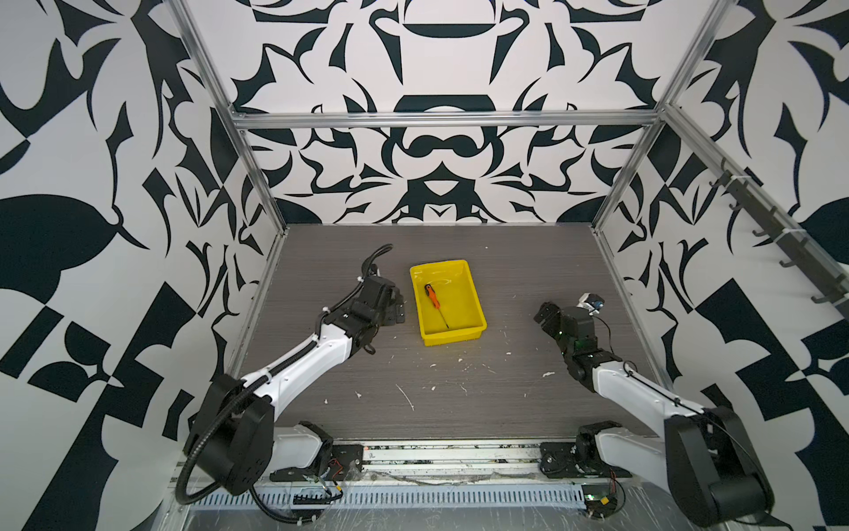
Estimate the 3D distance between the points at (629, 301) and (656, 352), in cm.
17.4
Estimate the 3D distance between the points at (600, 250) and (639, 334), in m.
0.317
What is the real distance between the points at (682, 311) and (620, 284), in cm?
26.5
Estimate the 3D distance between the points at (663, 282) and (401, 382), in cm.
78.2
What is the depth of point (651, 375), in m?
0.886
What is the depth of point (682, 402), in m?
0.482
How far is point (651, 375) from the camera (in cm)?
88.3
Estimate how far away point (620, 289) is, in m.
1.108
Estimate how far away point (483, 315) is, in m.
0.917
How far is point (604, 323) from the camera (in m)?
0.775
